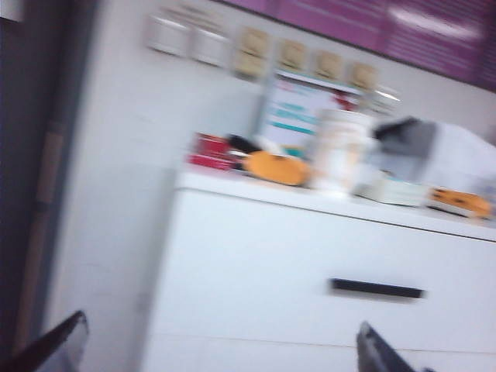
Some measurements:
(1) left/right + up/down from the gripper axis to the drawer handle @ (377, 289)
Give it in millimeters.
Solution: Right: 176mm, down: 284mm.
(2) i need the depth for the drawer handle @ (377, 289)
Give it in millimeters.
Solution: Roughly 491mm.
